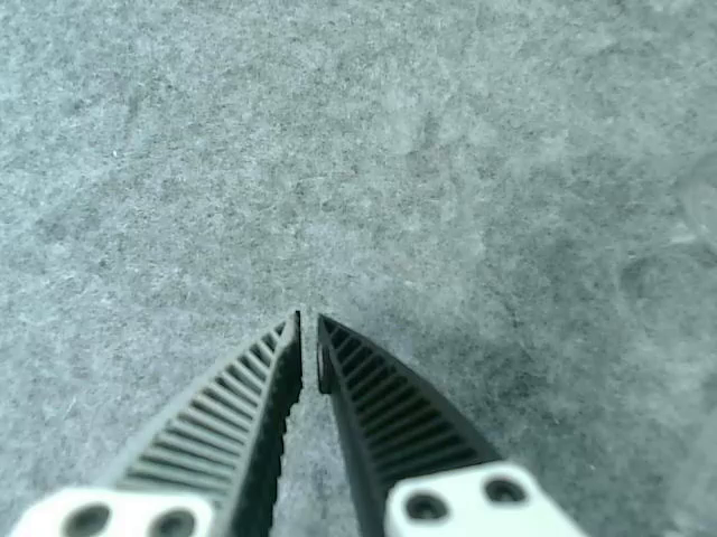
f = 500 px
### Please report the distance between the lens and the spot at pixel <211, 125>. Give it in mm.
Roughly 164 mm.

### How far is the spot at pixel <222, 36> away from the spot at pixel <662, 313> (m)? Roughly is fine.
It comes to 0.16 m.

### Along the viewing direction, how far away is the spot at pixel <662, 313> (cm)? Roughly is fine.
15 cm.

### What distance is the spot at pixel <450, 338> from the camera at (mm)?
Around 146 mm.

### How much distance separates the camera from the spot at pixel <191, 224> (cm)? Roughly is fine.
16 cm, roughly.

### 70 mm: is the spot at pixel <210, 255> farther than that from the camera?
yes

